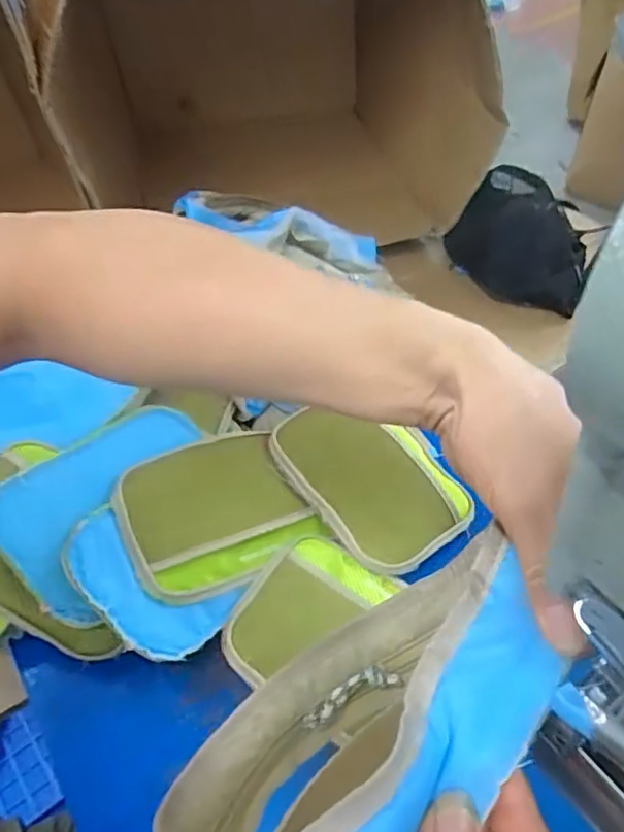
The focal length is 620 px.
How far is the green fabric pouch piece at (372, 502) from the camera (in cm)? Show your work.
Endpoints: (301, 408), (428, 558)
Actual size ≈ 18.7 cm
Size in the image = √((428 - 301)² + (558 - 408)²) = 197 px
Depth = focal length × actual size / size in the image = 620 × 18.7 / 197 = 58.9 cm
